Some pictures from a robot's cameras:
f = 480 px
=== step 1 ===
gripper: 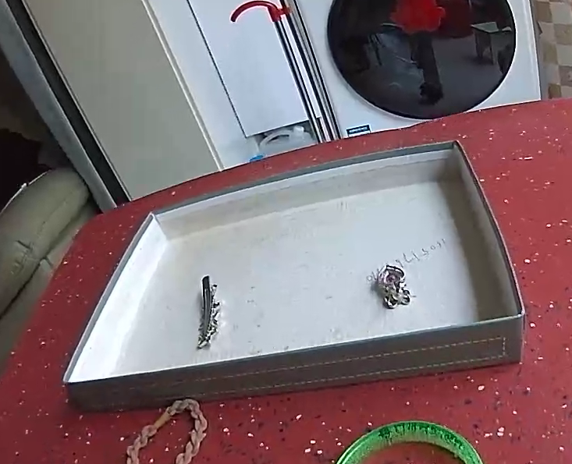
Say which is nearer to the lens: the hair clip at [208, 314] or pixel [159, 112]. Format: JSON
{"answer": "hair clip at [208, 314]"}
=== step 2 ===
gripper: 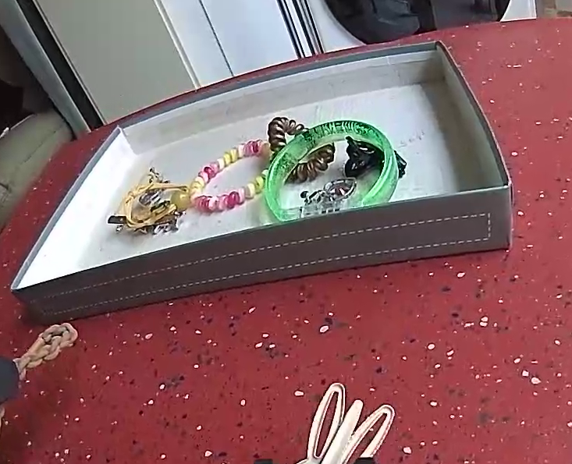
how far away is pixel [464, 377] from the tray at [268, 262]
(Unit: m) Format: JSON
{"answer_m": 0.109}
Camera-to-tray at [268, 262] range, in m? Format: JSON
{"answer_m": 0.236}
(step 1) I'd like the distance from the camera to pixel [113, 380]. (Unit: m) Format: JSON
{"answer_m": 0.277}
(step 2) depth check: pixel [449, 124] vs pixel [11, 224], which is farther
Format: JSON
{"answer": "pixel [11, 224]"}
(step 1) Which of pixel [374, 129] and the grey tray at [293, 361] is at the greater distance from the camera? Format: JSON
{"answer": "pixel [374, 129]"}
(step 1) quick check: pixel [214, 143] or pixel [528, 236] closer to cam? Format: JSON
{"answer": "pixel [528, 236]"}
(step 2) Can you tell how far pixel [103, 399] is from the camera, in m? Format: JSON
{"answer_m": 0.223}
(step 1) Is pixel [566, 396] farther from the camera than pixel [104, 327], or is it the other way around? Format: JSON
{"answer": "pixel [104, 327]"}
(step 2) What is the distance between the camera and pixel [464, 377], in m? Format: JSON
{"answer_m": 0.170}
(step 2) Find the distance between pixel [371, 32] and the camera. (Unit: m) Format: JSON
{"answer_m": 1.215}
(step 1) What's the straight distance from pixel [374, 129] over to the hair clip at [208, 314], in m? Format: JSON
{"answer_m": 1.108}
